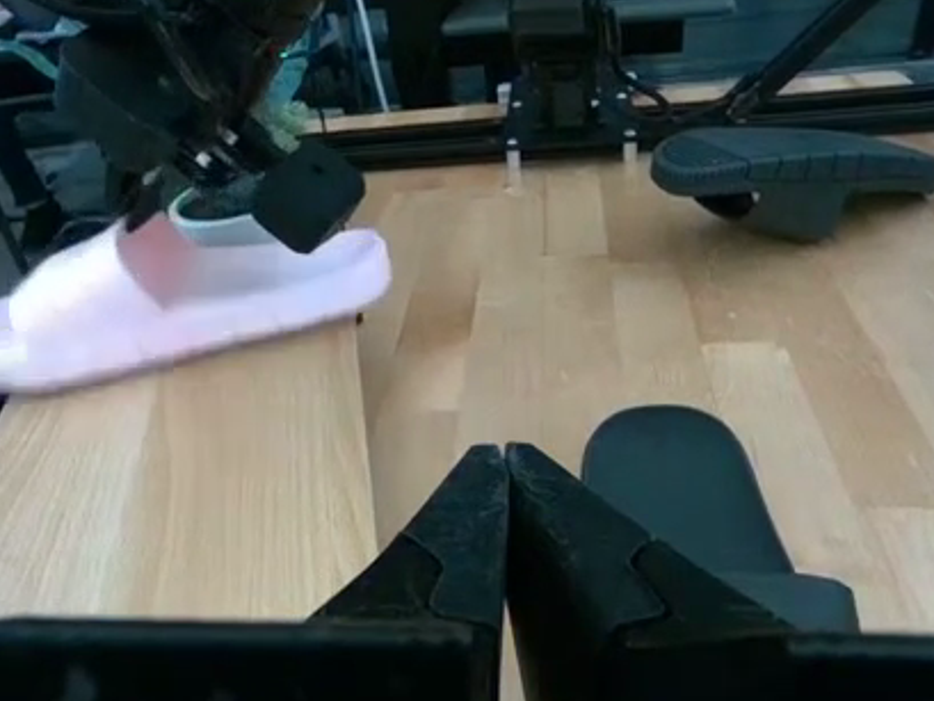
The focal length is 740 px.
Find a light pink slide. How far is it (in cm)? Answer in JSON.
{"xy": [154, 304], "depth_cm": 39.3}
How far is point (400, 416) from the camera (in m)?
0.423
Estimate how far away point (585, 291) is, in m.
0.508
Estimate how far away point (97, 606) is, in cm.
28.3
